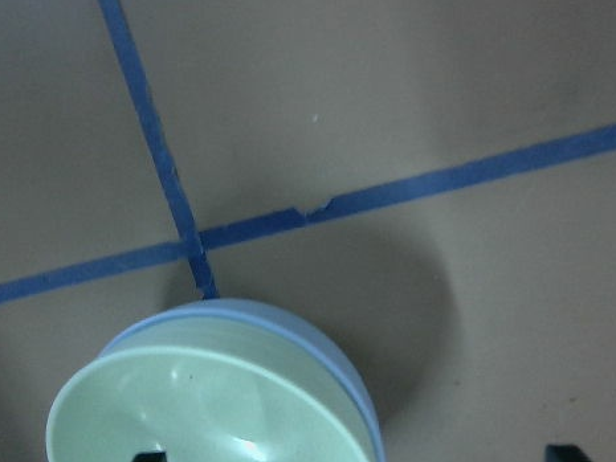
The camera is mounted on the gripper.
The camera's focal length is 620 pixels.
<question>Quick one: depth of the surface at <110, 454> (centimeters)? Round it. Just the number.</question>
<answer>27</answer>
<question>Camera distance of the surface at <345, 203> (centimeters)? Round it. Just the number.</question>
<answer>27</answer>
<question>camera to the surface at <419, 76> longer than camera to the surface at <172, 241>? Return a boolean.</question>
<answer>false</answer>
